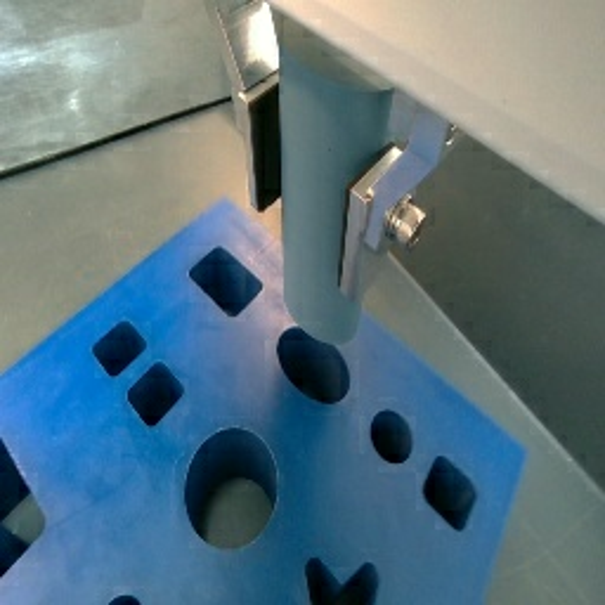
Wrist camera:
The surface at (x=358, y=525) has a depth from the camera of 0.17 meters.
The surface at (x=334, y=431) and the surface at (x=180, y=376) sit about 0.08 meters from each other.
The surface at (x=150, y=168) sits 0.37 meters from the camera.
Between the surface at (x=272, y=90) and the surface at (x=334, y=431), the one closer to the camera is the surface at (x=272, y=90).
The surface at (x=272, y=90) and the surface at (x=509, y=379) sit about 0.24 meters from each other.
